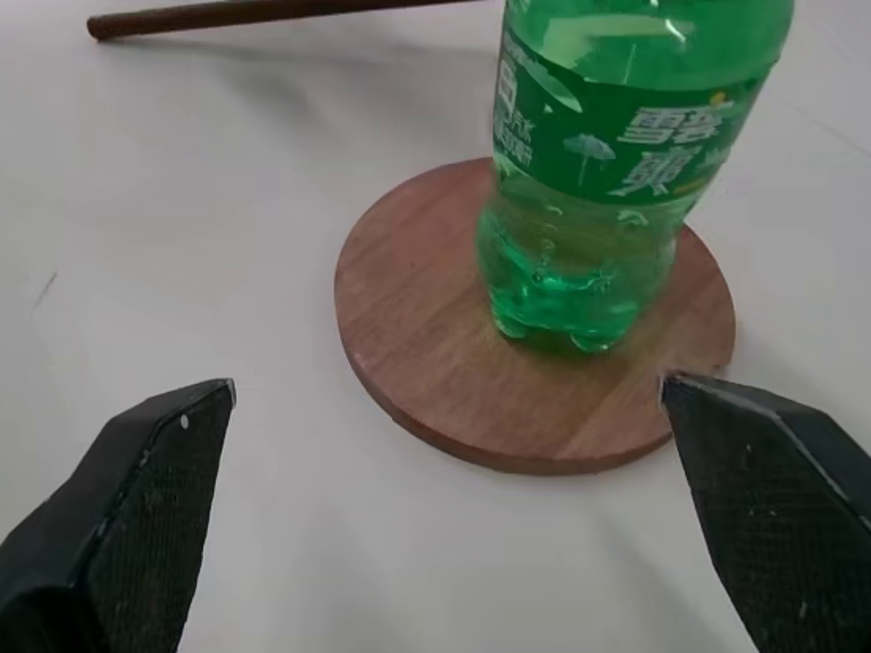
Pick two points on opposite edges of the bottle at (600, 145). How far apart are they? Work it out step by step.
True span ≈ 5.2 cm
Edge pixels: (493, 132), (724, 161)
Apparent span = sqrt((724 - 493)^2 + (161 - 132)^2) = 233 px
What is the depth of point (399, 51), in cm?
32.6
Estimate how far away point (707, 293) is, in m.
0.22
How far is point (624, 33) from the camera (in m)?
0.12
